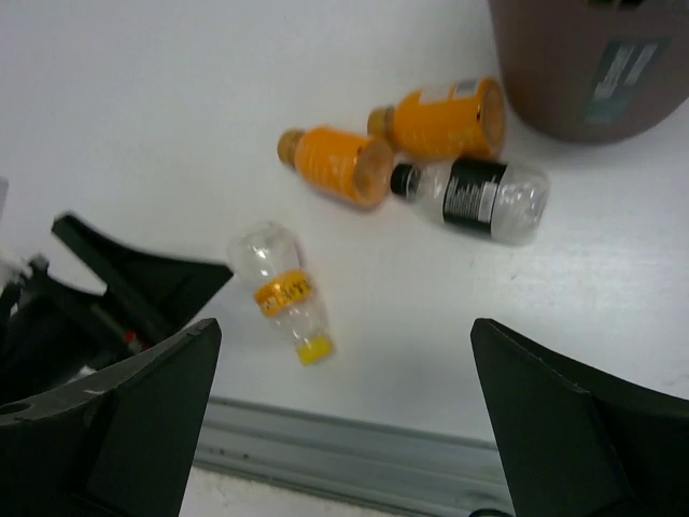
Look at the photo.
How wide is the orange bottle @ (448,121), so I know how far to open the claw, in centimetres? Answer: The orange bottle @ (448,121) measures 6.1 cm across.
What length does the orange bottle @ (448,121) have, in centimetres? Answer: The overall length of the orange bottle @ (448,121) works out to 12.2 cm.
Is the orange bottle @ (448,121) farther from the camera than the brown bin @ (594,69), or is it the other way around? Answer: Of the orange bottle @ (448,121) and the brown bin @ (594,69), the one farther from the camera is the orange bottle.
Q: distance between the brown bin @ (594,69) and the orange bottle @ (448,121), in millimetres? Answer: In the real scene, the brown bin @ (594,69) and the orange bottle @ (448,121) are separated by 125 mm, point to point.
